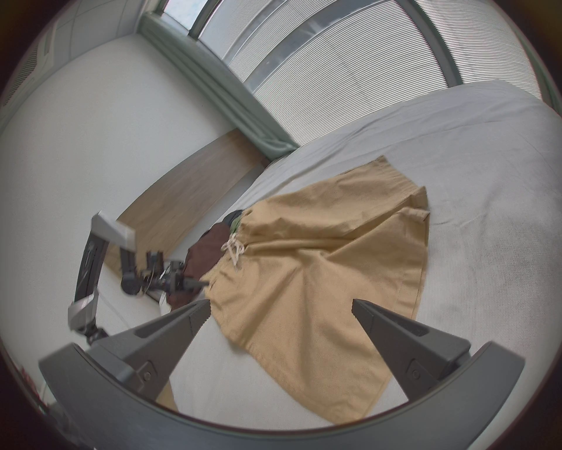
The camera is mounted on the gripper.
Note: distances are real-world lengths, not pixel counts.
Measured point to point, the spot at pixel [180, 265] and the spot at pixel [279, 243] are 0.318 meters apart.
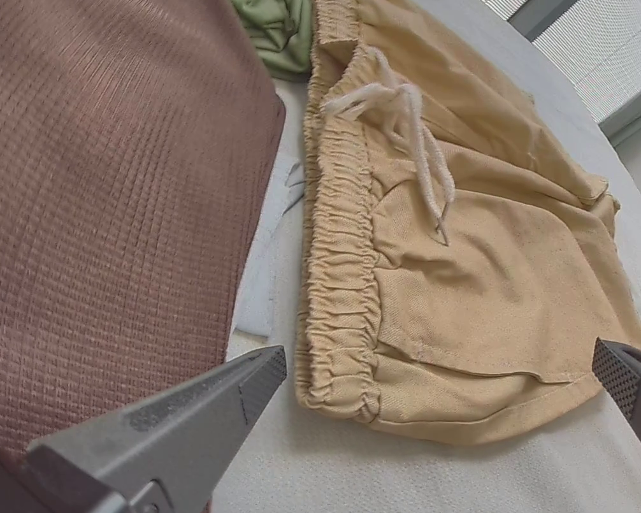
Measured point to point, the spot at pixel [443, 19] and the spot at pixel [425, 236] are 0.454 meters apart.
